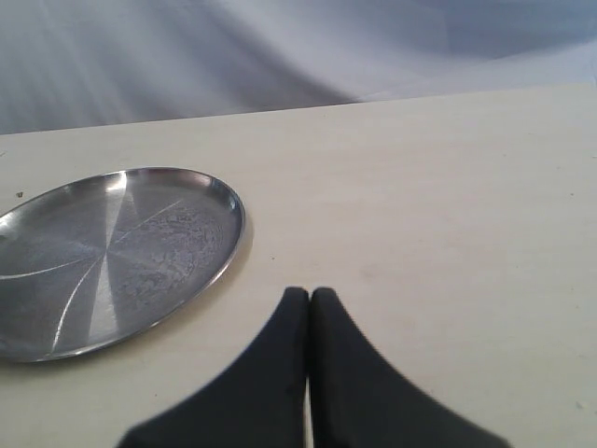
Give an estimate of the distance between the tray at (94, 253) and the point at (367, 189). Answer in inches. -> The distance separating the tray at (94, 253) and the point at (367, 189) is roughly 10.1 inches.
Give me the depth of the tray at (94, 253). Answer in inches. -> The tray at (94, 253) has a depth from the camera of 15.8 inches.
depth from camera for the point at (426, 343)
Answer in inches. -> Looking through the camera, the point at (426, 343) is about 11.6 inches away.
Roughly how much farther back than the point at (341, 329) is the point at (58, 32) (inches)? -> The point at (58, 32) is more remote from the camera than the point at (341, 329) by 28.0 inches.
